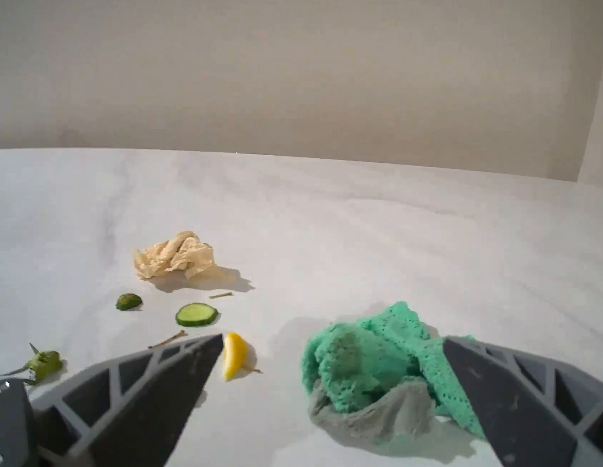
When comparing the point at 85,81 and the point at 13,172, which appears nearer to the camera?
the point at 13,172

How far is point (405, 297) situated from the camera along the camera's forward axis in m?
0.300

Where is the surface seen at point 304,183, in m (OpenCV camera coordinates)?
(0.003, -0.095, 0.657)

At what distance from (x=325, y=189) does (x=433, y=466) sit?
500 mm

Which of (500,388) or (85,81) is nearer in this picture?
(500,388)

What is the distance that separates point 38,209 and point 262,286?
0.408 m

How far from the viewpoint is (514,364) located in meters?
0.077

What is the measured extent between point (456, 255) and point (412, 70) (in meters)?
0.753

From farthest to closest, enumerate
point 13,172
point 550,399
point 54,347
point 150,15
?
point 150,15
point 13,172
point 54,347
point 550,399

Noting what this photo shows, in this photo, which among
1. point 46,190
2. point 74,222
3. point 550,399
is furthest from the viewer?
point 46,190

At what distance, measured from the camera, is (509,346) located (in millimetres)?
237

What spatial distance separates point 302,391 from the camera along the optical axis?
0.204 m

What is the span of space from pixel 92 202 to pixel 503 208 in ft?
2.163

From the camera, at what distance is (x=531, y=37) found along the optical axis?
2.844 ft

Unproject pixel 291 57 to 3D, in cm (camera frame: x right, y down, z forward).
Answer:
(-3.3, -49.1, 95.7)

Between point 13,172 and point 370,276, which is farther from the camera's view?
point 13,172

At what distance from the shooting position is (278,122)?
3.376 ft

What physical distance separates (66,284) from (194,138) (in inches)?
32.82

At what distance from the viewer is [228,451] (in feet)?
0.549

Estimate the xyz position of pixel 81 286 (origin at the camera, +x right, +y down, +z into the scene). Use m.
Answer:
(-0.198, 0.047, 0.309)

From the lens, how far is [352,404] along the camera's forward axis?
0.172 metres

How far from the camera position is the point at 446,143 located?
3.307ft

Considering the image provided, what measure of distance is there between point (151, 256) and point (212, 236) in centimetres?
9.2
